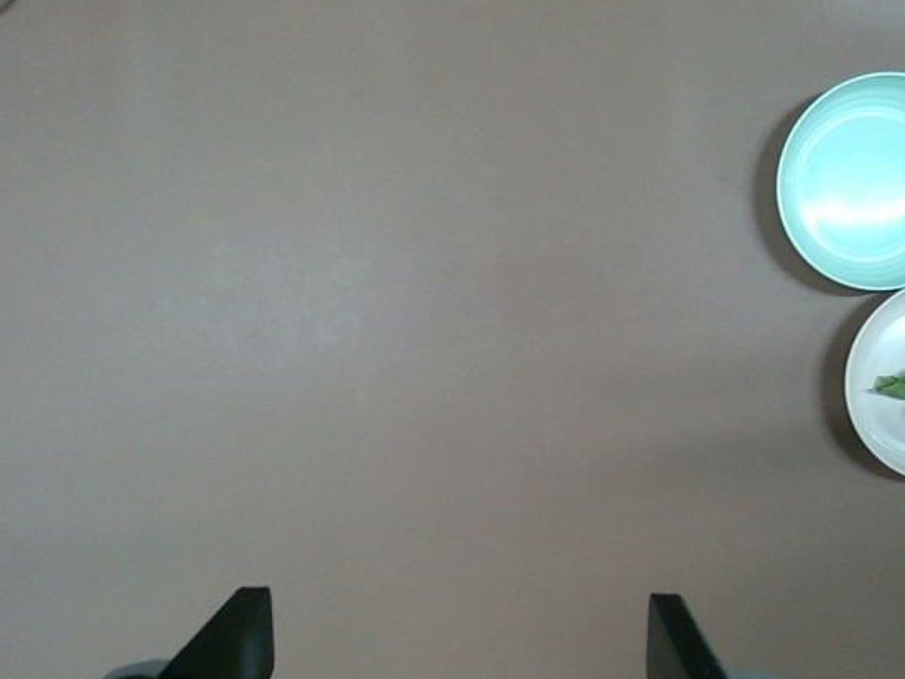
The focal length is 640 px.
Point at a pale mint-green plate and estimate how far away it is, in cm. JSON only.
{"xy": [886, 160], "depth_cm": 60.5}
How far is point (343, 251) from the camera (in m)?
0.62
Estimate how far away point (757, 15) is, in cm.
60.0
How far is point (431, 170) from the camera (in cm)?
61.6
